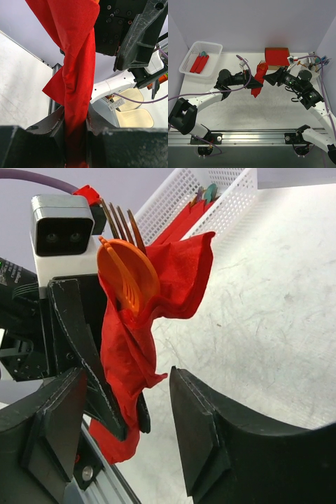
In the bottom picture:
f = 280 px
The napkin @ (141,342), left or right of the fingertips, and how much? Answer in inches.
right: 0.4 in
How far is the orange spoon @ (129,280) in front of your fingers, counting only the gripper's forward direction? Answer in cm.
2.9 cm
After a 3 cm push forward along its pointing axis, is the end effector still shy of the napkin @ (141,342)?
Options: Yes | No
No
